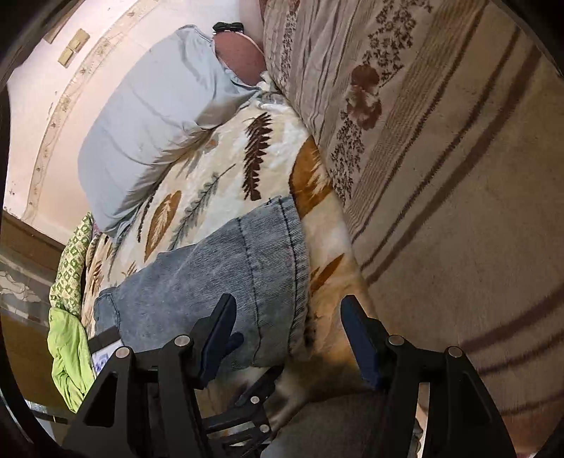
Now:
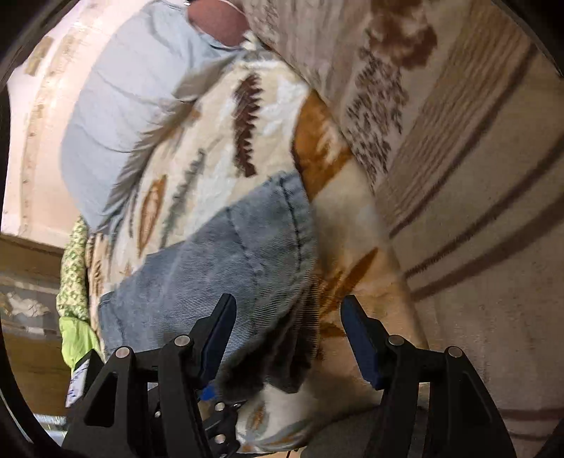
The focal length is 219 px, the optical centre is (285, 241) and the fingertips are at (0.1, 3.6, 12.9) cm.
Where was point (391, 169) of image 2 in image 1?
[353, 196]
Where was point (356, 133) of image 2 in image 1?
[335, 172]
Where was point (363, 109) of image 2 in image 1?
[340, 155]
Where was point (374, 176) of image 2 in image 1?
[344, 202]
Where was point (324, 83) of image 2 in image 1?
[318, 133]
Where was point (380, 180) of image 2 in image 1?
[347, 205]
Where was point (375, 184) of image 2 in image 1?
[344, 207]
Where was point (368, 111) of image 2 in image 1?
[342, 156]
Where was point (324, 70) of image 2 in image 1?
[319, 123]
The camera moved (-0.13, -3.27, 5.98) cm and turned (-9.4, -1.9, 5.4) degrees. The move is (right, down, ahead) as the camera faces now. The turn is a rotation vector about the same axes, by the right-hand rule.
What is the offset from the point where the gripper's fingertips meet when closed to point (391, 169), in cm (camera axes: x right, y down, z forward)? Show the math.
In image 1: (353, 196)
Lens distortion: too large to triangulate
Estimated depth ≈ 11.3 cm
Right of the camera ≈ 6.2 cm
Down from the camera ≈ -4.2 cm
Offset = (right, down, depth) − fingertips = (6.2, -4.2, 11.3) − (0.1, 3.6, 12.9) = (6.1, -7.8, -1.6) cm
Is that point where the fingertips would close? no
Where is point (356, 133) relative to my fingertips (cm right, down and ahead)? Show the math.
In image 1: (335, 172)
Lens distortion: too large to triangulate
Estimated depth ≈ 14.1 cm
Right of the camera ≈ 5.3 cm
Down from the camera ≈ -8.0 cm
Offset = (right, down, depth) − fingertips = (5.3, -8.0, 14.1) − (0.1, 3.6, 12.9) = (5.2, -11.6, 1.2) cm
Is that point where the fingertips would close? no
